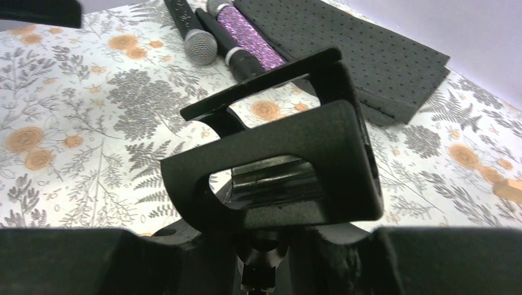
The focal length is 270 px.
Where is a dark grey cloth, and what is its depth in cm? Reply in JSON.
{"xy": [399, 72], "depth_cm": 44.4}
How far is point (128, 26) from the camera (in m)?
0.478
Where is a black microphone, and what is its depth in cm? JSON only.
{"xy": [242, 61], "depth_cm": 38.3}
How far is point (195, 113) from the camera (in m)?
0.079
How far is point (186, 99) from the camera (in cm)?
38.5
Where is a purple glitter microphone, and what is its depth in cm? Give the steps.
Pixel: (232, 21)
Opposite edges: (235, 41), (252, 26)
Size in the image = sqrt((252 - 235)^2 + (41 - 26)^2) = 23 px
True size: about 3.9 cm
Distance = focal length * true size / size in the image = 270 * 3.9 / 23 = 45.8 cm
